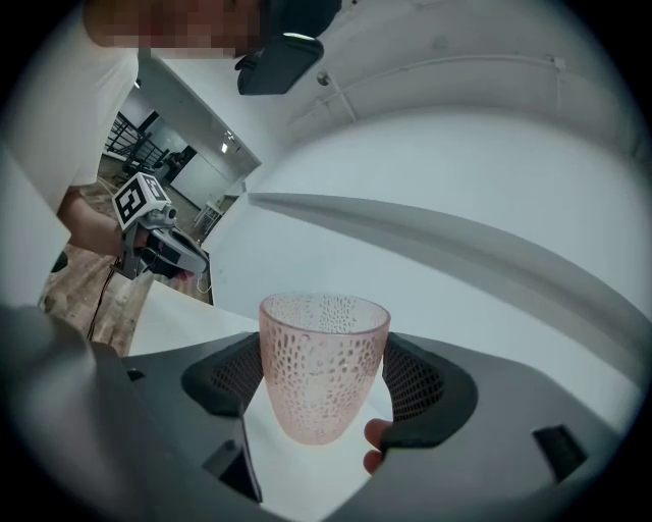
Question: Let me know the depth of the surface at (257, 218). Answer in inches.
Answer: 81.2 inches

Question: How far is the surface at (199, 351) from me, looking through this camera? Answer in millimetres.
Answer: 51 millimetres

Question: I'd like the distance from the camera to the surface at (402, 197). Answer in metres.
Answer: 0.649 metres

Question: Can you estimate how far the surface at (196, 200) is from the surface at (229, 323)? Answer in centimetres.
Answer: 607.6 centimetres

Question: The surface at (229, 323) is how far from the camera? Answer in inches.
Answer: 15.2 inches

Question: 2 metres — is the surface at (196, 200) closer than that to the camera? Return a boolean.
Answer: False

